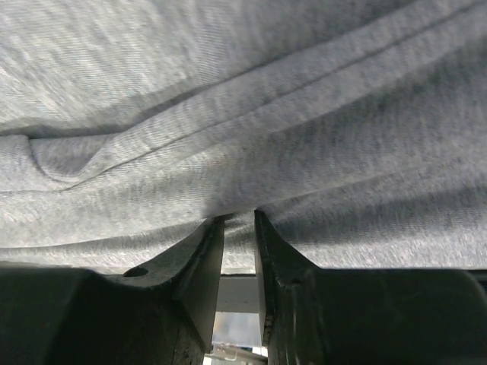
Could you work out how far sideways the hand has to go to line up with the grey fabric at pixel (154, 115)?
2.6 cm left
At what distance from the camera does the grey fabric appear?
9.9 cm
